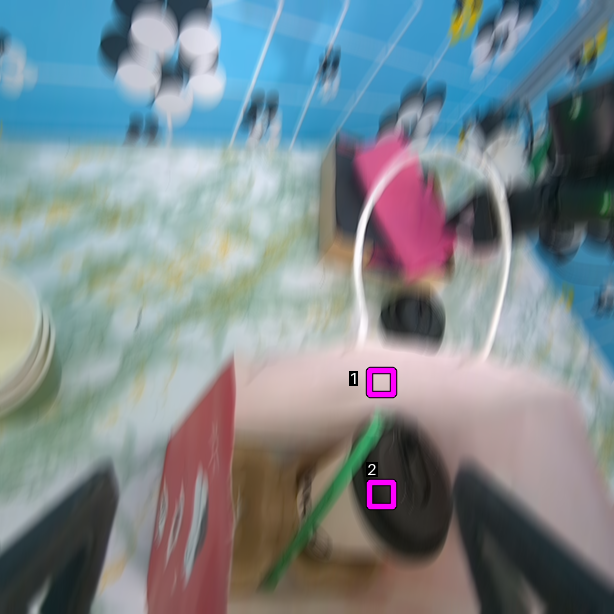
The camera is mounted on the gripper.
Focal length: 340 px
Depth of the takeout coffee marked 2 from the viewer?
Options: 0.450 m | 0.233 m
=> 0.233 m
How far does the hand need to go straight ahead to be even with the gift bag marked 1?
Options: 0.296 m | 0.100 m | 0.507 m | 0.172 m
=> 0.100 m
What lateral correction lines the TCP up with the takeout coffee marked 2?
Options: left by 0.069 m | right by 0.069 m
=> right by 0.069 m
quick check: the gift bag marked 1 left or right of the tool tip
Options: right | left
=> right
